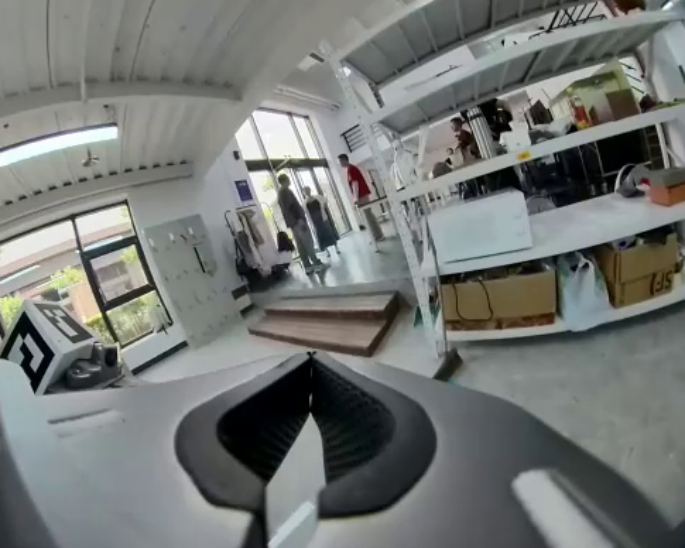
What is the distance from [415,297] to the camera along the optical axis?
1.871 metres

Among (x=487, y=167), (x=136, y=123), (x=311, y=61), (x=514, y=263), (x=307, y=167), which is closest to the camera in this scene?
(x=487, y=167)

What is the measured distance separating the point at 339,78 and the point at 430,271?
109.2 cm

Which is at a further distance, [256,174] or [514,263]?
[256,174]

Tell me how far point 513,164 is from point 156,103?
2.854m

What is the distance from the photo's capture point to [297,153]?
5080 mm

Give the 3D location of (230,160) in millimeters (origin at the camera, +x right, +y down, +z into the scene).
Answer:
(-2154, -2199, 3470)

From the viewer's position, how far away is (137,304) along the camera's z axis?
243.5cm

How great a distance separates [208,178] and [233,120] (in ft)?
5.158

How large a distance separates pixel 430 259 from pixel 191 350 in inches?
124.65

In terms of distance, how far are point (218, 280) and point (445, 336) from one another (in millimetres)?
3007

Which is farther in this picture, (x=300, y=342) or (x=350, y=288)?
(x=350, y=288)

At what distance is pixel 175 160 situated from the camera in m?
2.438

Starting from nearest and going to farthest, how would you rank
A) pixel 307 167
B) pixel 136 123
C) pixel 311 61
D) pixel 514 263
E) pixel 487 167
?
pixel 487 167
pixel 514 263
pixel 136 123
pixel 311 61
pixel 307 167

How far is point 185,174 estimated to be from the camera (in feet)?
8.906

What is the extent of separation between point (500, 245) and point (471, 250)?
13.5 cm

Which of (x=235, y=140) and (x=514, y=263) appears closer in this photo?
(x=514, y=263)

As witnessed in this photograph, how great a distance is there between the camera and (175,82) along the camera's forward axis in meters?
1.141

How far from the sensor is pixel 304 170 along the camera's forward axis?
5.200 meters

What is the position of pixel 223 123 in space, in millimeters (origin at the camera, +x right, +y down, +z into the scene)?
(-1456, -1864, 2036)

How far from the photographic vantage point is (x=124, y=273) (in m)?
2.306

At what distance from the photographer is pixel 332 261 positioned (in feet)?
11.432

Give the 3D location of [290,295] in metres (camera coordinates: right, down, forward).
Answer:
(-0.701, 0.303, 2.837)
